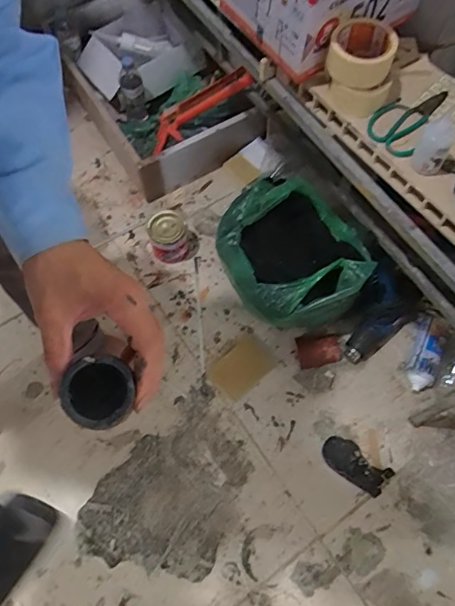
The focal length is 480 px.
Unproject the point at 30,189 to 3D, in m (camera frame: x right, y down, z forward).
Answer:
(-0.149, -0.086, 0.365)

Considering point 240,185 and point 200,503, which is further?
point 240,185

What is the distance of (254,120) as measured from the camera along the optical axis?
1291 millimetres

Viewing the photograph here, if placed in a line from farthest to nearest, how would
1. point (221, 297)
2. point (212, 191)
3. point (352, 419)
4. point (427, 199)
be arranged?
point (212, 191)
point (221, 297)
point (352, 419)
point (427, 199)

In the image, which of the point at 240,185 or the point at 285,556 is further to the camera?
the point at 240,185

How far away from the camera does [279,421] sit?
109.8cm

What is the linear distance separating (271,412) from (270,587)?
348mm

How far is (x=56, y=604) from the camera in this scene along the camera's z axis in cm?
95.1

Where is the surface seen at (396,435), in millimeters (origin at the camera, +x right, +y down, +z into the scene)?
(377, 297, 1081)

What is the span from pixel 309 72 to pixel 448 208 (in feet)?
1.021

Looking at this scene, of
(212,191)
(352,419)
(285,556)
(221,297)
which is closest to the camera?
(285,556)

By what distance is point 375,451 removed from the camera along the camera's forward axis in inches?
42.06

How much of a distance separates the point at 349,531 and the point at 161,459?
42.4cm

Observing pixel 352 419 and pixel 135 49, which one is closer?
pixel 352 419

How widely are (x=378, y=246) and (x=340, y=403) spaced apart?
0.367 meters

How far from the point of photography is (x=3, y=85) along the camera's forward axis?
0.374 metres

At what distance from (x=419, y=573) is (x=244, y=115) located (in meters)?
1.115

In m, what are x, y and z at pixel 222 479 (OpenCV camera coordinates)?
(-0.011, 0.382, 1.049)

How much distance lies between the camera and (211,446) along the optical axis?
1.075m

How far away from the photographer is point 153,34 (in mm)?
1425

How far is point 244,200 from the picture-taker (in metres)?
1.096

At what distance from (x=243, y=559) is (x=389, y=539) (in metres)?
0.308

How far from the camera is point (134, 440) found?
1.076 m
